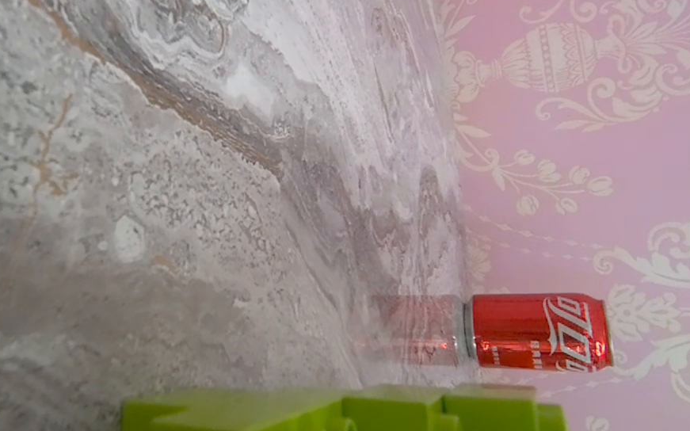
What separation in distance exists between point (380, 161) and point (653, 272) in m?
0.454

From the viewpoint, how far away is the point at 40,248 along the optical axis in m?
0.093

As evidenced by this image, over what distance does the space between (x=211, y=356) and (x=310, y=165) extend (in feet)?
0.340

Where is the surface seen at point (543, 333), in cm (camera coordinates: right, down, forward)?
(16.7, 9.6, 53.9)

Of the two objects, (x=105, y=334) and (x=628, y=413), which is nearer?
(x=105, y=334)

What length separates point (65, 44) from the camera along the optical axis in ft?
0.334

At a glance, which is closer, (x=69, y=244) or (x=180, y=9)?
(x=69, y=244)

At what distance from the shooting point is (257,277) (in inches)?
6.95

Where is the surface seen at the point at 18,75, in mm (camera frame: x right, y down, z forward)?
(-62, -25, 90)

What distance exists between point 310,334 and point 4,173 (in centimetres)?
14.5

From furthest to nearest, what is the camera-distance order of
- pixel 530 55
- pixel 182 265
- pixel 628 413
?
pixel 530 55
pixel 628 413
pixel 182 265

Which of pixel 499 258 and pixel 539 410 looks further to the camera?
pixel 499 258

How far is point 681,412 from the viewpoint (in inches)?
25.98

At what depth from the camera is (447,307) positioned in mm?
498

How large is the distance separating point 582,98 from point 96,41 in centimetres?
67.6

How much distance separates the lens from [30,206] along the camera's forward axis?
0.091 meters

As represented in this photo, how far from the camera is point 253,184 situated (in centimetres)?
17.9

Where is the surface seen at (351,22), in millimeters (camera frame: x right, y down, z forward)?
(1, -105, 311)

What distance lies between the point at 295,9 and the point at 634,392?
1.977 ft

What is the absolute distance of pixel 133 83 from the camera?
122mm

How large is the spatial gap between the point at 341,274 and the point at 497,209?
0.498 metres

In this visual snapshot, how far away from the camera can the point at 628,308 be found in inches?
26.60

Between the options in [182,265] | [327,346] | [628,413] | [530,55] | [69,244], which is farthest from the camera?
[530,55]
